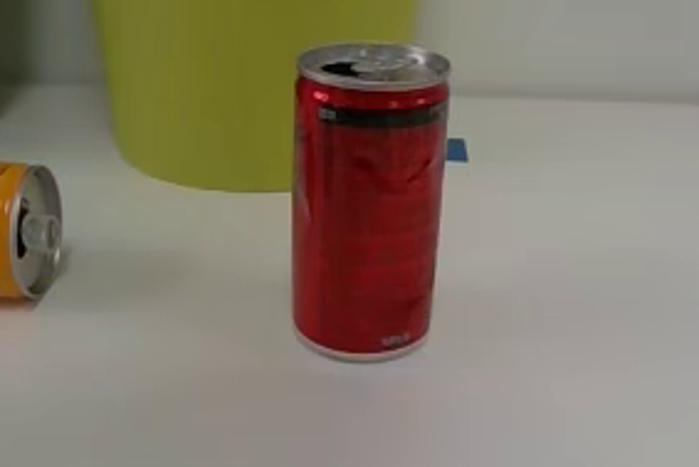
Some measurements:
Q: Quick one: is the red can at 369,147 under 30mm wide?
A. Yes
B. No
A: B.
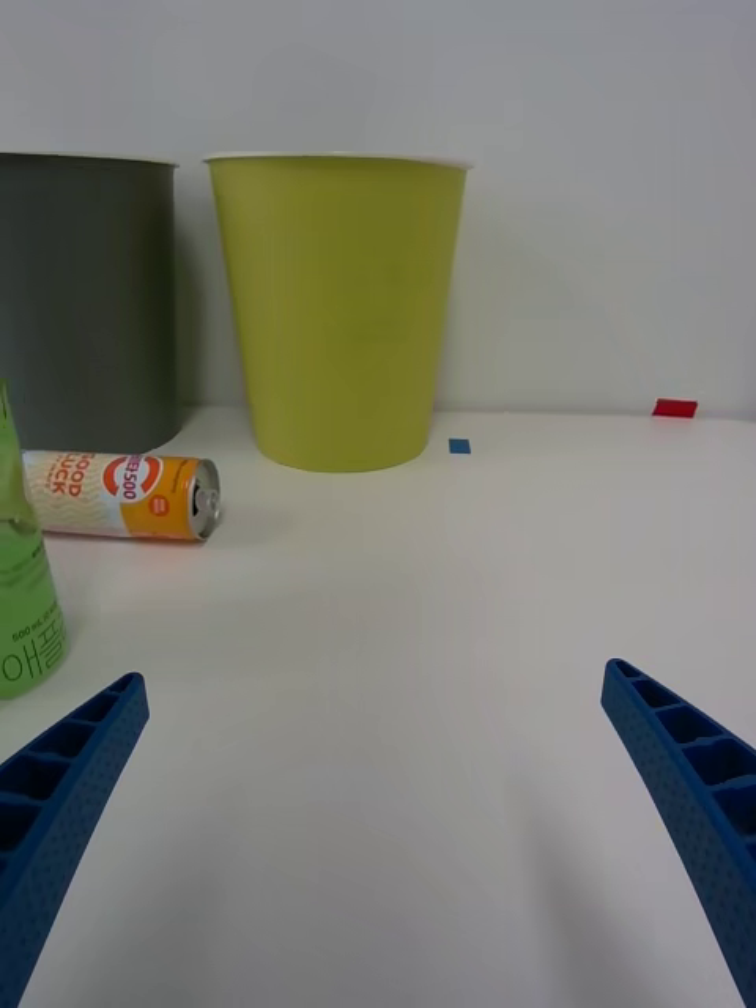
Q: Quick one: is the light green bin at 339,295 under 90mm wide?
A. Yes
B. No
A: B.
